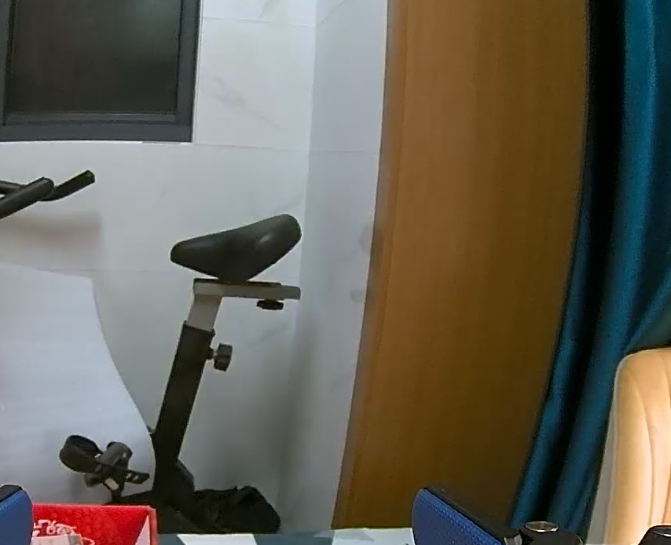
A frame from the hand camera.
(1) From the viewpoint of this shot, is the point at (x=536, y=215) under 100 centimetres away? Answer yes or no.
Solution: yes
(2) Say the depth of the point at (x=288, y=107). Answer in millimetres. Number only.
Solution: 1337
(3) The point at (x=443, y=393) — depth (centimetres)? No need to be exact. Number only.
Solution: 88
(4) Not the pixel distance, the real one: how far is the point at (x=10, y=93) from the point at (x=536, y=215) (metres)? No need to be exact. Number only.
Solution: 1.26
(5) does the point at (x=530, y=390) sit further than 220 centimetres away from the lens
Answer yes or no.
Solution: no
